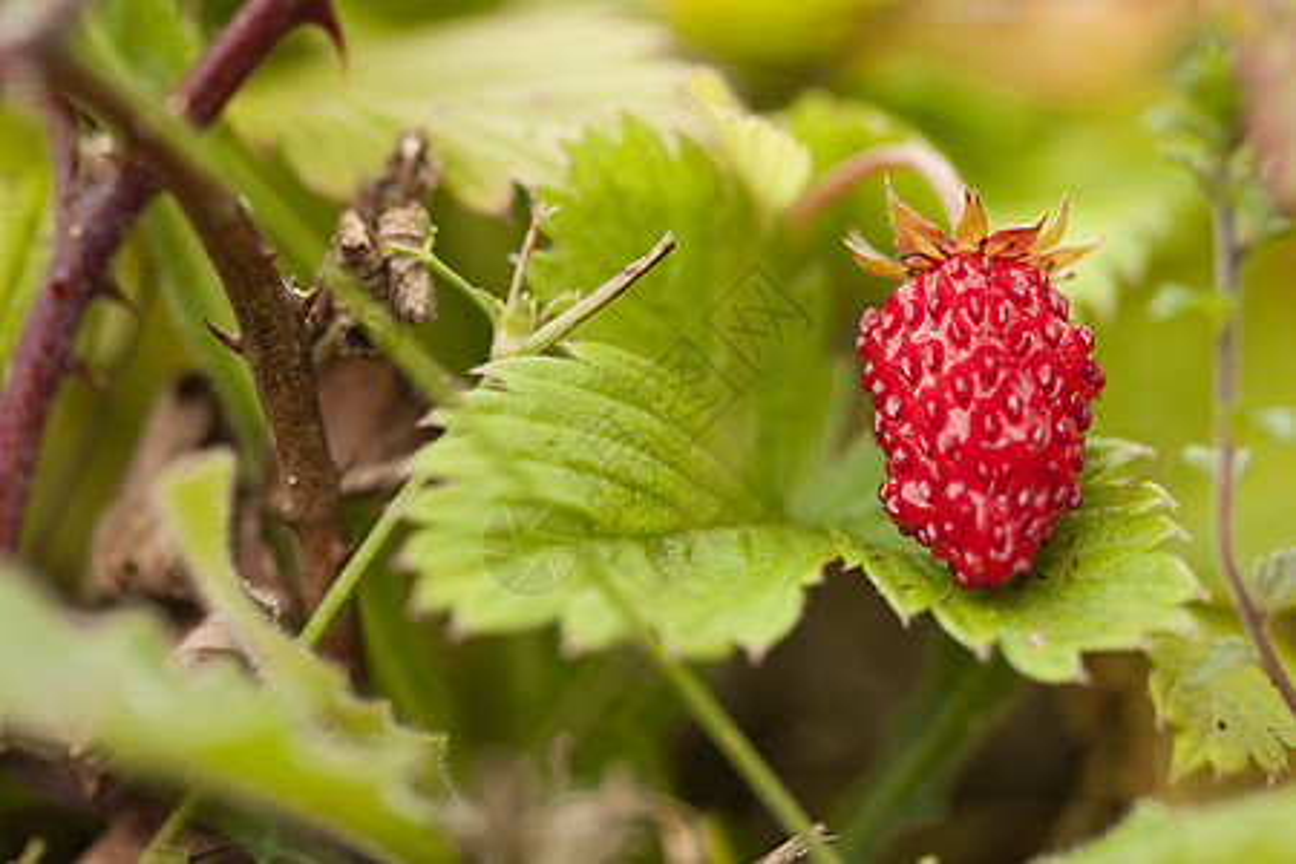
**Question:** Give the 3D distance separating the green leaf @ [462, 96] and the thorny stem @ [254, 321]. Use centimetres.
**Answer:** 5 cm

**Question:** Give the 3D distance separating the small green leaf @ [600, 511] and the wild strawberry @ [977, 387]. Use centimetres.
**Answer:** 2 cm

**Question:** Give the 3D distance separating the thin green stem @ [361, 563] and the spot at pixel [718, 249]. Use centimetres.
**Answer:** 4 cm

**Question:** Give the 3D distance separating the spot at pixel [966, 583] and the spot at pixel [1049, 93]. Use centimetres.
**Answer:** 9 cm

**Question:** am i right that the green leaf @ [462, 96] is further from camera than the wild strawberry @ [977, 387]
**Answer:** yes

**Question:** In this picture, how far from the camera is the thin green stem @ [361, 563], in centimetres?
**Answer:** 10 cm

